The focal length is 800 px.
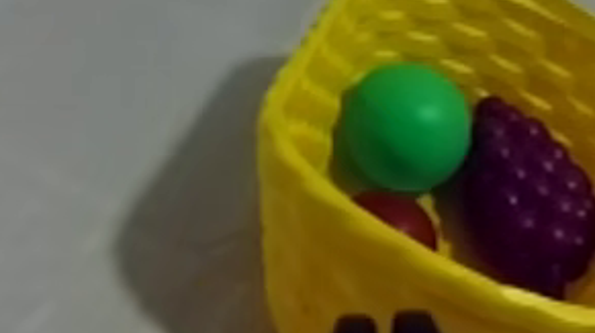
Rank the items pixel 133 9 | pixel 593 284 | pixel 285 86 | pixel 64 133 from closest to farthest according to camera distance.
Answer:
pixel 285 86 < pixel 593 284 < pixel 64 133 < pixel 133 9

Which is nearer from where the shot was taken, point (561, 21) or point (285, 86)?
point (285, 86)

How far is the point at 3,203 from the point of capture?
14.12 inches

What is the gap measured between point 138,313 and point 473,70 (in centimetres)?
22.7

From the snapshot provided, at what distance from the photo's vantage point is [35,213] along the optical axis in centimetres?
35.8

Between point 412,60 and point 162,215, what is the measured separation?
0.160 metres

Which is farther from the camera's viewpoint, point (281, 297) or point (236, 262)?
point (236, 262)

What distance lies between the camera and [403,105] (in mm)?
378

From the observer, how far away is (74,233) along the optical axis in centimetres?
35.4

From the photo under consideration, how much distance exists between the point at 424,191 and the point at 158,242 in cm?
13.5

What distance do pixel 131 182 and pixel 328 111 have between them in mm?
103

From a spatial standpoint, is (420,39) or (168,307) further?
(420,39)

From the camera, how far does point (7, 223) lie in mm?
350

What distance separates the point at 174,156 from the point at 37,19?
152mm

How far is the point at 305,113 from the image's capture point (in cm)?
33.7

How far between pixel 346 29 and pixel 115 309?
0.169m

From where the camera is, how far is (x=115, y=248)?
1.152ft

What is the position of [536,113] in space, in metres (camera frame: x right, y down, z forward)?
(0.133, -0.030, 0.426)

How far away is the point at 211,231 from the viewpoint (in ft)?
1.213

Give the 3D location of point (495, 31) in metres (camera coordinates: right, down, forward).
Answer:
(0.109, -0.074, 0.423)

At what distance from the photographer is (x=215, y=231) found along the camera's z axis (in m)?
0.370

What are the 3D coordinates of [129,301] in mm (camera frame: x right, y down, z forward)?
(-72, 58, 331)

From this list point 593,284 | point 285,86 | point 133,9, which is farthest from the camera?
point 133,9
